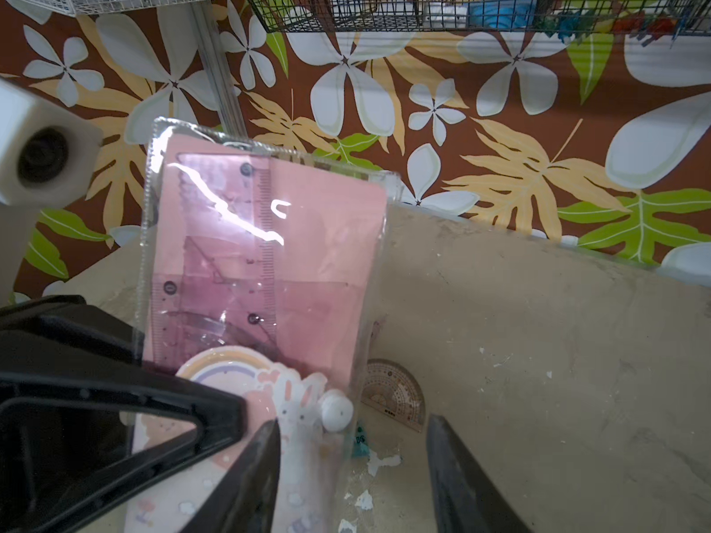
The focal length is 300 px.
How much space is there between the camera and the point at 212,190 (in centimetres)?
10.0

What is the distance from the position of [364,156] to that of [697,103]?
0.464 metres

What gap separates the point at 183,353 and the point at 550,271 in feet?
1.596

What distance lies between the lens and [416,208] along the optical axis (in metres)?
0.591

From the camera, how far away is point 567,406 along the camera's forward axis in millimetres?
312

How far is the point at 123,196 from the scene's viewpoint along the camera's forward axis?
0.578 metres

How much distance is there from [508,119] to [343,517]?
51.2 cm

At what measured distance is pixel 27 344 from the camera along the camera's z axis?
92 millimetres

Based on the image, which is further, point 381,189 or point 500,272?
point 500,272

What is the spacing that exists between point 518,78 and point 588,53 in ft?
0.251

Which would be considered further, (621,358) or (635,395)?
(621,358)

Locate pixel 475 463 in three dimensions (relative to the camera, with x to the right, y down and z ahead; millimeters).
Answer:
(30, 46, 76)

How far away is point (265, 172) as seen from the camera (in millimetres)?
104

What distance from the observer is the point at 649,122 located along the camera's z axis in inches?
15.00

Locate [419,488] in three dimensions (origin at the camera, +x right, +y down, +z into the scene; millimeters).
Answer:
(57, 185, 270)

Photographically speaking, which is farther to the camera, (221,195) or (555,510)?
(555,510)

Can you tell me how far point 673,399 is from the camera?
0.311 meters

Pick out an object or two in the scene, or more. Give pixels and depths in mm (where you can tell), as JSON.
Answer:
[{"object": "white snap button", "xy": [336, 411], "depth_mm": 105}, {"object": "pouch", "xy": [323, 240], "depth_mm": 109}, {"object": "pink see-through ruler", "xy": [227, 258]}]
